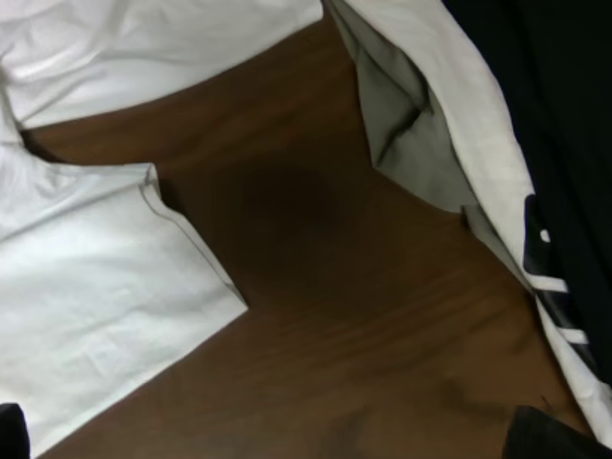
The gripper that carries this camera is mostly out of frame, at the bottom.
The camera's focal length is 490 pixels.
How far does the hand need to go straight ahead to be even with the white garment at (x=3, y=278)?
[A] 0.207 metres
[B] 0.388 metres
[A]
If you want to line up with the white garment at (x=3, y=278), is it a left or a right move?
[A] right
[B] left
[B]
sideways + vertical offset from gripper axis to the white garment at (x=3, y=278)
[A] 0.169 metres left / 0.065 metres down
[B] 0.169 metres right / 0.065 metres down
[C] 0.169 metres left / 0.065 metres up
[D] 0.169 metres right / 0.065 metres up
[A]
